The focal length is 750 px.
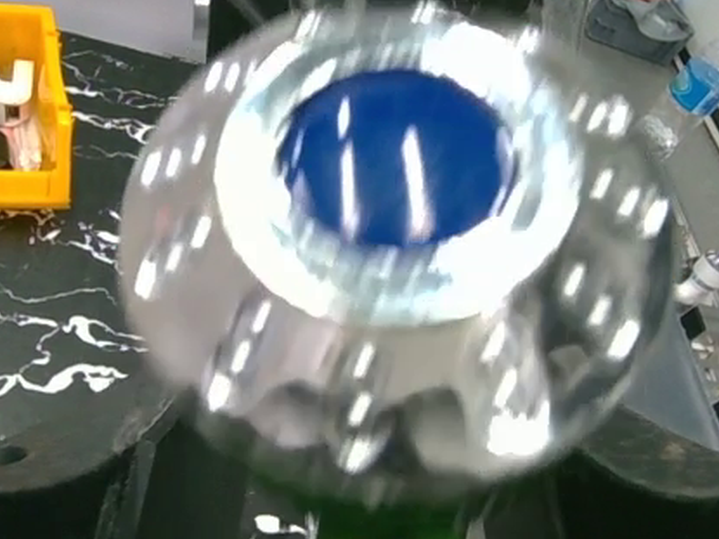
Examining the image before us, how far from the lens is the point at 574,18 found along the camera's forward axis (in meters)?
0.122

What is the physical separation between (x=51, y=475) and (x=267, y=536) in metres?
0.493

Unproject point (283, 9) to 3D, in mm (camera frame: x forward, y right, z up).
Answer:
(153, -16, 54)

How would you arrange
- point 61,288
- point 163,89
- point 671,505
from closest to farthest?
1. point 671,505
2. point 61,288
3. point 163,89

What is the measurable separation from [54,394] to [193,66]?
0.393 metres

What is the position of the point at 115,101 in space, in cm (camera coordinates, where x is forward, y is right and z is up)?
(70.6, -23.2, 16.0)

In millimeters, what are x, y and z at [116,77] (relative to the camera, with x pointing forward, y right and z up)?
(726, -238, 189)

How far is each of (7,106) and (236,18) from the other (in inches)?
21.17

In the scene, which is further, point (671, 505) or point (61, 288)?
point (61, 288)

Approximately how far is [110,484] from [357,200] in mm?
34

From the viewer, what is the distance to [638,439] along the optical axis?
0.079 metres

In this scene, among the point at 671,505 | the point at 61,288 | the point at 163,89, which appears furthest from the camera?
the point at 163,89

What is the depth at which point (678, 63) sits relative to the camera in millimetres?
3015

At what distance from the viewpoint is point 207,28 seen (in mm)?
166

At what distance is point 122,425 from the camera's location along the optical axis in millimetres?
85

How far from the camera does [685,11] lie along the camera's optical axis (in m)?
3.143

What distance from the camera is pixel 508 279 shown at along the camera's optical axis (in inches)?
2.49

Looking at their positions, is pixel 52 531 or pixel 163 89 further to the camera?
pixel 163 89

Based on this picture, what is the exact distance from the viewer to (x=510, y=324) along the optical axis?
63 mm

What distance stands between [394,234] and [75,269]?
0.568 m

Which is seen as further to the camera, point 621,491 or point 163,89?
point 163,89

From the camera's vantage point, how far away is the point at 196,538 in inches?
3.98

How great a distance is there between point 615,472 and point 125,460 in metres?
0.045
